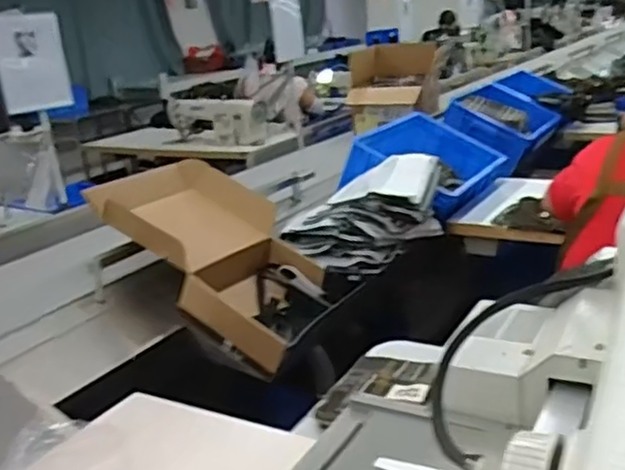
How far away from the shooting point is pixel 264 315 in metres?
1.575

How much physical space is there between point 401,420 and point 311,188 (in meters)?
1.309

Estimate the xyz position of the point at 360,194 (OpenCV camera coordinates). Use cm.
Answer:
(12.4, -10.5, 178.8)

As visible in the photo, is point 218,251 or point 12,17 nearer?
point 218,251

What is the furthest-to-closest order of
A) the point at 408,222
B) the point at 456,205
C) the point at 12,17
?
the point at 12,17 → the point at 456,205 → the point at 408,222

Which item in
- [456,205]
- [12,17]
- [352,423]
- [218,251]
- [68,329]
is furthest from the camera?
[12,17]

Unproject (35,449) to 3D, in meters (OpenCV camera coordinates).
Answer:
(-0.237, 0.183, 0.595)

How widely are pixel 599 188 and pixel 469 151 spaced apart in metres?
1.083

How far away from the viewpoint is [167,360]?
143.4 centimetres

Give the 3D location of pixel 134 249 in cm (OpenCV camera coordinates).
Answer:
(-38.9, 3.2, 152.0)

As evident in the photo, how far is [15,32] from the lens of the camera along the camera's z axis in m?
2.398

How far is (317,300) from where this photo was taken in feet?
5.162

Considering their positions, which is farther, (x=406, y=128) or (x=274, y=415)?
(x=406, y=128)

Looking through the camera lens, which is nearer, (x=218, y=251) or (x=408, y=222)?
(x=218, y=251)

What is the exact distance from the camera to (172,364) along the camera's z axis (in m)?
1.438

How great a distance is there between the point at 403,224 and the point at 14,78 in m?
1.548

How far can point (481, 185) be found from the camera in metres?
2.324

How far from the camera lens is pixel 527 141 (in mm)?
2597

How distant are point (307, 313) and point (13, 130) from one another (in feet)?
5.255

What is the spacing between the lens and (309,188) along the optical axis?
2094 millimetres

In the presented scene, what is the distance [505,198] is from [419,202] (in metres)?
0.590

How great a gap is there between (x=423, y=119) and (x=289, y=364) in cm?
132.4

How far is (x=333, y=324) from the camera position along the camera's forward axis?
1.889 meters
